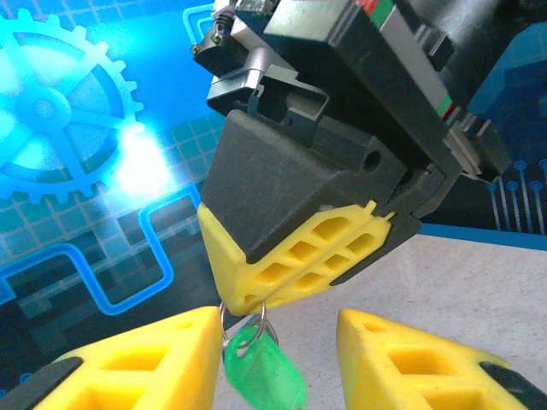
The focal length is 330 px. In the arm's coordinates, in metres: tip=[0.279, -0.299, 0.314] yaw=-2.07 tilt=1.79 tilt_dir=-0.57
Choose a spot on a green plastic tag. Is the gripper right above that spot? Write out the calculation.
Green plastic tag: at (262, 375)
Going straight down, the gripper lands at: (277, 326)
Gap right in the picture ≈ -0.013 m
Gap up in the picture ≈ 0.011 m (measured parallel to the ground, though from here the point appears below the landing spot)
Picture right, in the arm's axes = (cos(yaw), sin(yaw)) = (cos(-2.07), sin(-2.07)) = (-0.479, -0.878)
Picture up, in the arm's axes = (-sin(yaw), cos(yaw)) = (0.878, -0.479)
Move = gap right * picture right + gap up * picture up = -0.013 * (-0.479, -0.878) + 0.011 * (0.878, -0.479) = (0.016, 0.006) m
Target = tip + move = (0.279, -0.299) + (0.016, 0.006) = (0.295, -0.293) m
Distance to move = sqrt(0.016^2 + 0.006^2) = 0.017 m
Lined up (within 0.02 m)? 0.017 < 0.02, so yes
